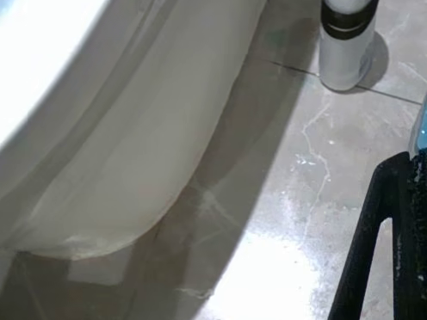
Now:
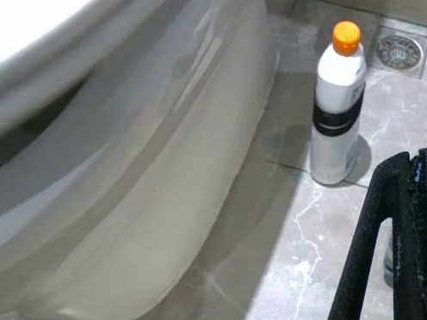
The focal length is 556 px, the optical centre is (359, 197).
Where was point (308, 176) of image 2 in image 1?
[317, 81]
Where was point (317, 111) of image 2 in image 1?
[326, 10]
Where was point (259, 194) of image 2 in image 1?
[261, 102]
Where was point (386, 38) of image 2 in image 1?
out of view
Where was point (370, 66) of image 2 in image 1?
out of view
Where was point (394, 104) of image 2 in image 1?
out of view
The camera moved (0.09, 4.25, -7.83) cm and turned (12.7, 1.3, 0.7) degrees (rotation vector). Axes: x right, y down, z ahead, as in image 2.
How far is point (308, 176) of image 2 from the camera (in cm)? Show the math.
Match in image 1: (317, 81)
Lens distortion: small
With the camera's turn undone = (317, 81) rotated by (-12.7, -1.3, -0.7) degrees = (305, 206)
Shift in y = 206 - 176 = 30 px
Pixels from centre = 206 - 197 = 9 px
Depth = (focal length · move down - pixels from centre · move ahead) / shift = (556 · 4.25 - 9 · (-7.83)) / 30 = (2363 - (-70.47)) / 30 = 2433.47 / 30 = 81.1 cm
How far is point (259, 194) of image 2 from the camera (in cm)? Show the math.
Match in image 1: (261, 102)
Lens distortion: small
With the camera's turn undone = (261, 102) rotated by (-12.7, -1.3, -0.7) degrees = (249, 227)
Shift in y = 227 - 194 = 33 px
Pixels from centre = 227 - 197 = 30 px
Depth = (focal length · move down - pixels from centre · move ahead) / shift = (556 · 4.25 - 30 · (-7.83)) / 33 = (2363 - (-234.9)) / 33 = 2597.9 / 33 = 78.7 cm
